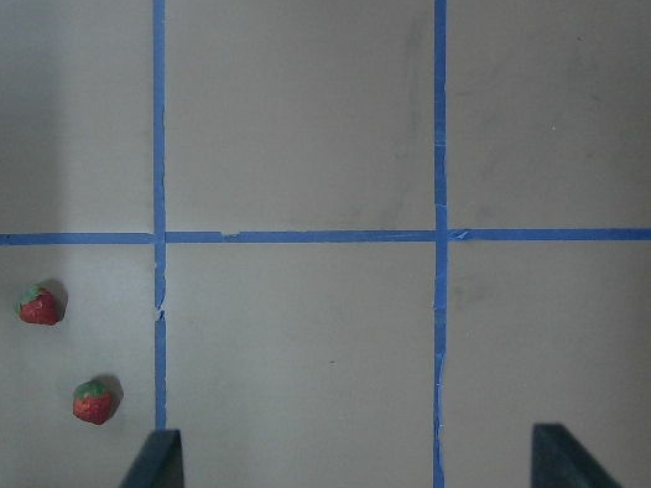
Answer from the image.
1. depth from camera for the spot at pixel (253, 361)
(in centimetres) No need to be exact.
50 cm.
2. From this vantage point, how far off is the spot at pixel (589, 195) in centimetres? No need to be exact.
49 cm.
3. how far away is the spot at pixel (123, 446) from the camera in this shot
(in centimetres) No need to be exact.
50 cm.
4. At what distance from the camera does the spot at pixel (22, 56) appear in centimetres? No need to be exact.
50 cm.
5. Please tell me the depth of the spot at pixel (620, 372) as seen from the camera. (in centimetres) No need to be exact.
49 cm.
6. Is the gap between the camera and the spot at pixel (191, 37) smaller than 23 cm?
Nope.
